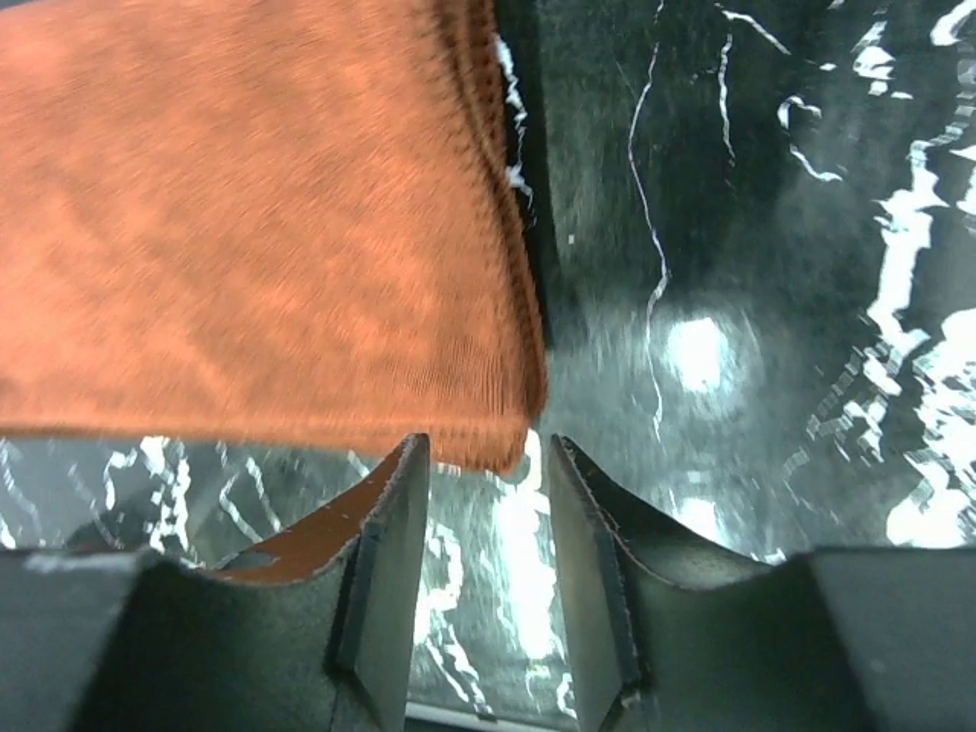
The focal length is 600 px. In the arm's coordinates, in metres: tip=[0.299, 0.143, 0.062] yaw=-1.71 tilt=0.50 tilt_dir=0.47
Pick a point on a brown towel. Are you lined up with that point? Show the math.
Brown towel: pixel (263, 229)
Going straight down, the gripper lands at: (525, 382)
Error right in the picture ~ -0.087 m
Error up in the picture ~ 0.041 m
Picture right, in the arm's axes = (cos(yaw), sin(yaw)) = (cos(-1.71), sin(-1.71)) = (-0.139, -0.990)
Picture up, in the arm's axes = (-sin(yaw), cos(yaw)) = (0.990, -0.139)
Move = error right * picture right + error up * picture up = -0.087 * (-0.139, -0.990) + 0.041 * (0.990, -0.139) = (0.053, 0.080) m
Goal = tip + move = (0.299, 0.143) + (0.053, 0.080) = (0.352, 0.223) m
Length of the move = sqrt(0.053**2 + 0.080**2) = 0.096 m
Lined up (within 0.02 m)? 0.096 >= 0.02, so no
